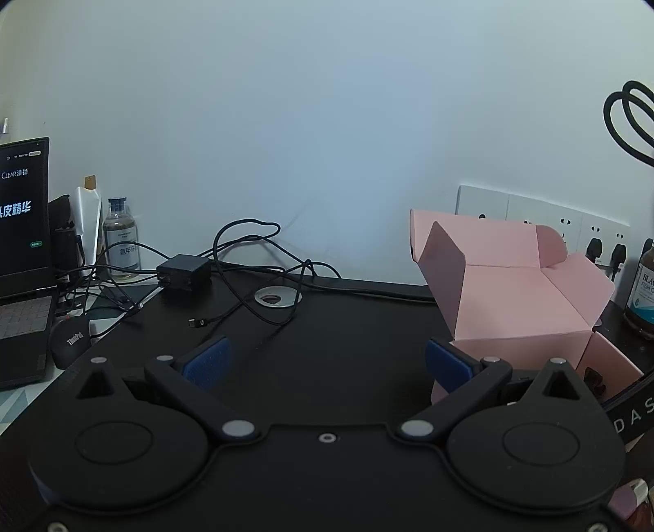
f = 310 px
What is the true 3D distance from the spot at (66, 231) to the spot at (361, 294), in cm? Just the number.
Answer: 51.6
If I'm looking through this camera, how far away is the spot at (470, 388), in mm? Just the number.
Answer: 72
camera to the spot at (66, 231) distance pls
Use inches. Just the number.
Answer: 15.2
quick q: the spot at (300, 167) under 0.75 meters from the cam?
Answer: Yes.
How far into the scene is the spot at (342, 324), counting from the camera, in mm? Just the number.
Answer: 335
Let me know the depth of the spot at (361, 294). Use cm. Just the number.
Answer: 41.0
